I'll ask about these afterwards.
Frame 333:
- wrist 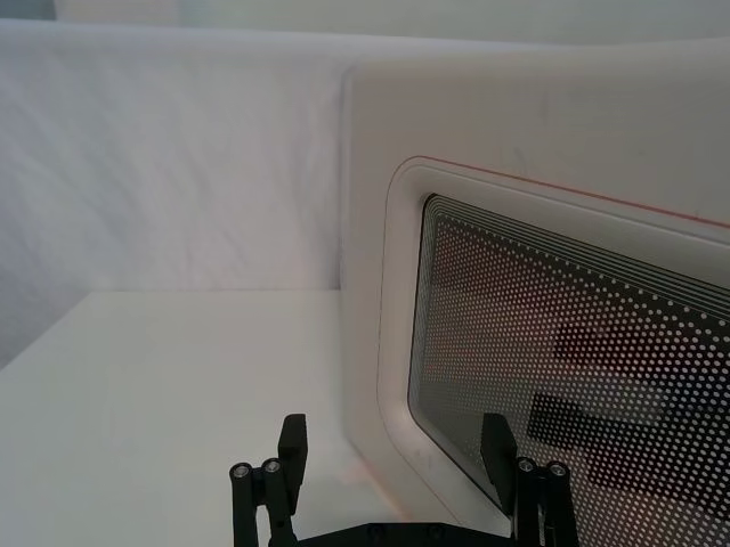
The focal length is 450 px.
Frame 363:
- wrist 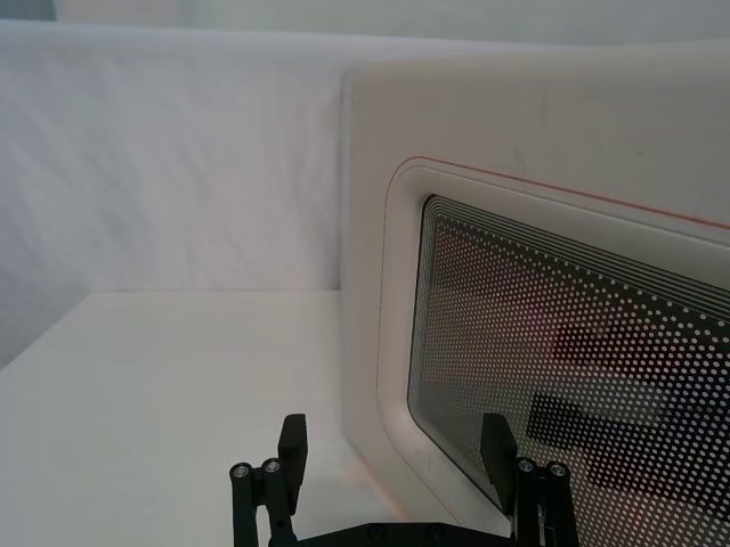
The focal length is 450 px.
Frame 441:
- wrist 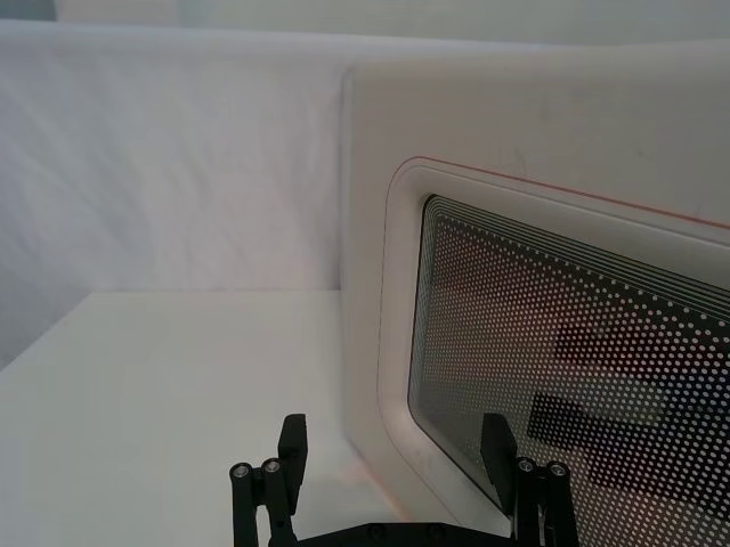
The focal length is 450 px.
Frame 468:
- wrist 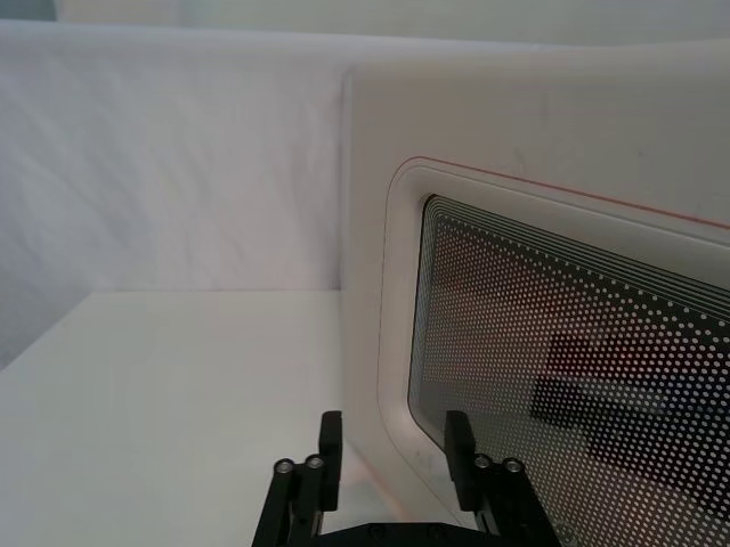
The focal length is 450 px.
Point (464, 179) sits 178 mm from the camera.
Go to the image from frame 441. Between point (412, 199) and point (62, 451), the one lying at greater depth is point (62, 451).
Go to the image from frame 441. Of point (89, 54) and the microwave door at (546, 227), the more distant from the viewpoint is point (89, 54).
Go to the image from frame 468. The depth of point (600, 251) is 142 mm.
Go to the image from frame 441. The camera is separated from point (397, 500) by 272 mm.
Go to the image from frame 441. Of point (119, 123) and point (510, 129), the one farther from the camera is point (119, 123).
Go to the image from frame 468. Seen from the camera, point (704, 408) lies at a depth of 126 mm.
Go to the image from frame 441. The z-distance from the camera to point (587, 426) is 159 mm.
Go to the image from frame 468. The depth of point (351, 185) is 243 mm.
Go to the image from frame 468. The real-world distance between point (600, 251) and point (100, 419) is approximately 355 mm.
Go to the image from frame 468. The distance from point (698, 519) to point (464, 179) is 132 mm.
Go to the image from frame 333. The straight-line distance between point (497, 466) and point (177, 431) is 255 mm.
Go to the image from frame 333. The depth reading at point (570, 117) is 135 mm.
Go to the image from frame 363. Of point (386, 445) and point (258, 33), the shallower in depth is point (386, 445).
